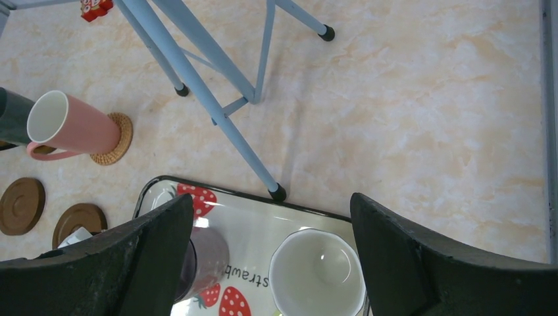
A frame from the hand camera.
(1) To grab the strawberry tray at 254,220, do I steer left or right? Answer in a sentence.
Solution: Compared with the jaws, the strawberry tray at 254,220 is off to the left.
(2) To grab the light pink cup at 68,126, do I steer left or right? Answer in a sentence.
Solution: Compared with the jaws, the light pink cup at 68,126 is off to the left.
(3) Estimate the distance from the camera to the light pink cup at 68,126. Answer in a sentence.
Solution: The distance from the camera to the light pink cup at 68,126 is 402 millimeters.
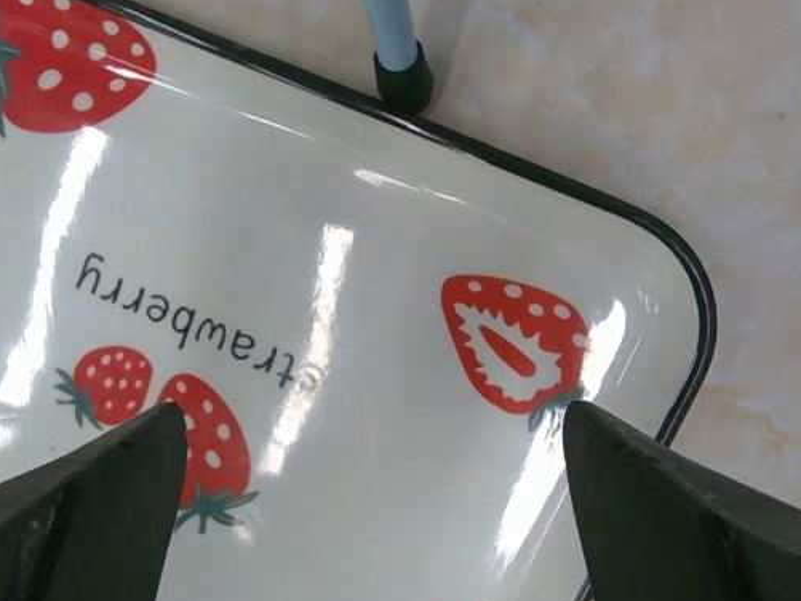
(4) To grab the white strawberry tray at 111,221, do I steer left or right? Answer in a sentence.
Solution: Compared with the jaws, the white strawberry tray at 111,221 is off to the left.
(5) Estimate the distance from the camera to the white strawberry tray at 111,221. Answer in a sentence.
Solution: The distance from the camera to the white strawberry tray at 111,221 is 274 millimeters.
